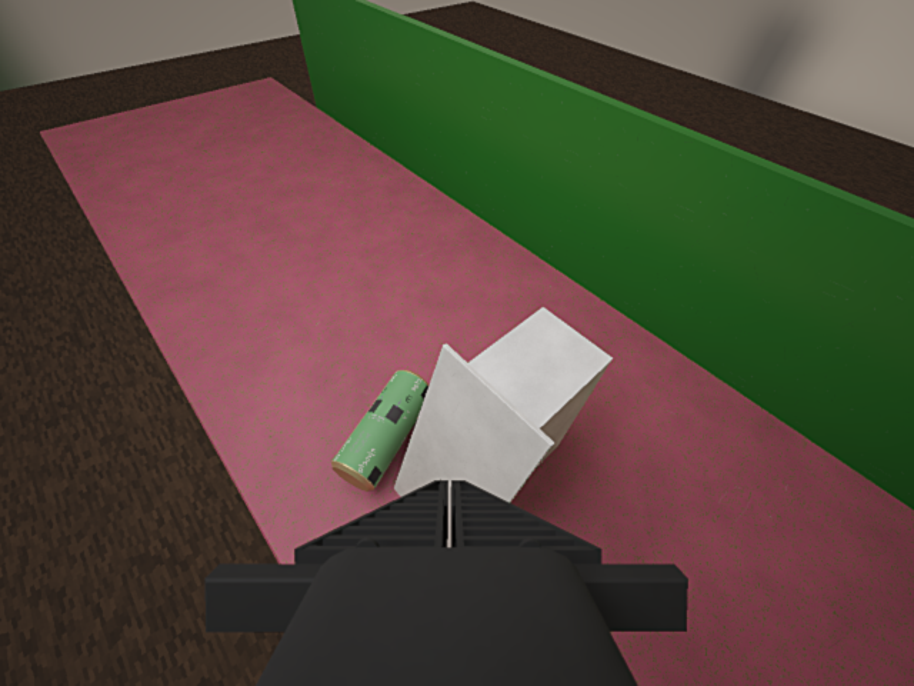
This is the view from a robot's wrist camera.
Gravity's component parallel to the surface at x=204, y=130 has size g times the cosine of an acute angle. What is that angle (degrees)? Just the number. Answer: 90
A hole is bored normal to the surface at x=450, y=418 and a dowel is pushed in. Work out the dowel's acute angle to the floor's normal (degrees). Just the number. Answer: 71
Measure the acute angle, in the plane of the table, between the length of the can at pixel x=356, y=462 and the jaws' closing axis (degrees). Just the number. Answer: 63
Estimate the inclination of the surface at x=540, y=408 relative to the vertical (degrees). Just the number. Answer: 90
